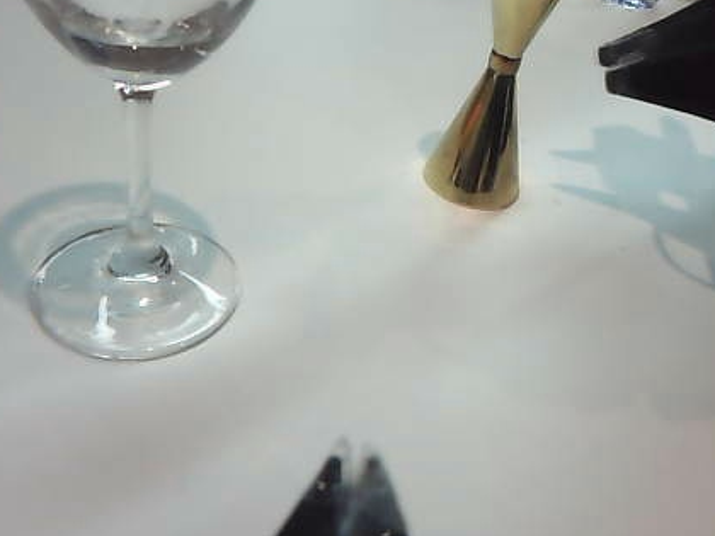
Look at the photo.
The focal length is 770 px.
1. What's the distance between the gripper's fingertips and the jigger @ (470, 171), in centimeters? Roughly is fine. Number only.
29
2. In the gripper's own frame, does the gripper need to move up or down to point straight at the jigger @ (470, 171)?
down
